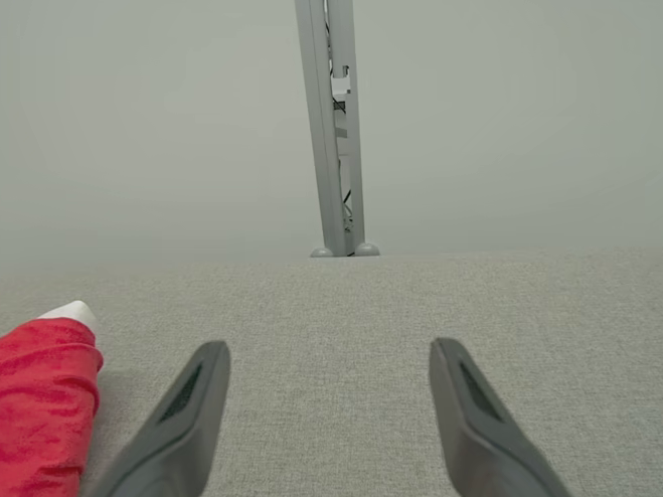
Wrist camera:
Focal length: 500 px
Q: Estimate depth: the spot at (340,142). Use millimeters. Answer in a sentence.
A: The camera is 753 millimetres from the spot at (340,142).
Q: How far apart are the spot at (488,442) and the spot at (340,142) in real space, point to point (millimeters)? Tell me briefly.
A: 701 millimetres
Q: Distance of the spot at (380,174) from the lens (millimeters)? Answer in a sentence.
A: Its depth is about 764 millimetres.
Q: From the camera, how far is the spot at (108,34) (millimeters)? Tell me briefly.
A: 704 millimetres from the camera.
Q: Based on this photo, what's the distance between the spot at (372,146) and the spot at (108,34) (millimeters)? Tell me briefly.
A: Straight line: 392 millimetres.
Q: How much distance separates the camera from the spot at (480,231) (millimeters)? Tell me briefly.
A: 786 millimetres from the camera.
